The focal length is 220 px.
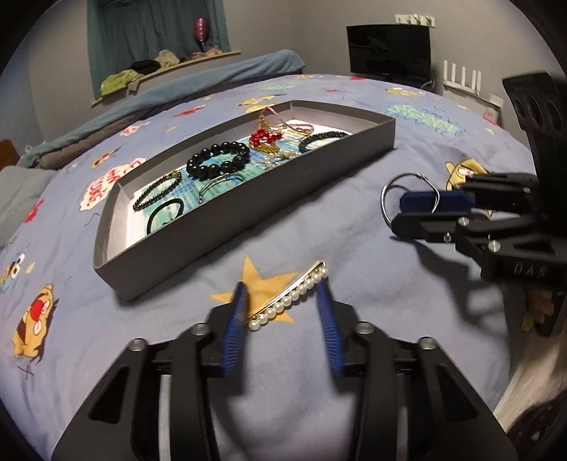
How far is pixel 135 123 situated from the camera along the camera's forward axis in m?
0.761

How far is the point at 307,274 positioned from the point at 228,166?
0.147m

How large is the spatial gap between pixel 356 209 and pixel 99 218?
0.305 metres

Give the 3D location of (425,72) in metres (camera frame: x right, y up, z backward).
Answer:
(0.907, 1.034, -0.875)

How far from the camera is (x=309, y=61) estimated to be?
5.917ft

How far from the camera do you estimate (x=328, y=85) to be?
0.598 m

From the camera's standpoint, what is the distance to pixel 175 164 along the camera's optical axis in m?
0.257

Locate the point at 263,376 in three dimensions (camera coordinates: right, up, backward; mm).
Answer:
(-10, -68, -88)

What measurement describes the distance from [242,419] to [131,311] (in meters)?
0.096

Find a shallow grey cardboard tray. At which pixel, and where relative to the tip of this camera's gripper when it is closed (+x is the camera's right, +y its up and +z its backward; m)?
[248,220], offset (-0.023, 0.044, -0.014)

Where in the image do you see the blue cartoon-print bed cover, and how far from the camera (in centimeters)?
(354, 231), 13.8 centimeters

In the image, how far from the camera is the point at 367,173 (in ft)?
0.570

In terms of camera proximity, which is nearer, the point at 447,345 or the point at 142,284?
the point at 447,345

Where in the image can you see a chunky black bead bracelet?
(209, 173)

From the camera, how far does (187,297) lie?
0.388 ft

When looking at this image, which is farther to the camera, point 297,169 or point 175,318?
point 297,169

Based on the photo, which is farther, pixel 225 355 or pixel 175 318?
pixel 175 318

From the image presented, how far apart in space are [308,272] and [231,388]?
7.5cm

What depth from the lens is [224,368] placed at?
63mm

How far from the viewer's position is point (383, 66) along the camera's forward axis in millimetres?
1098
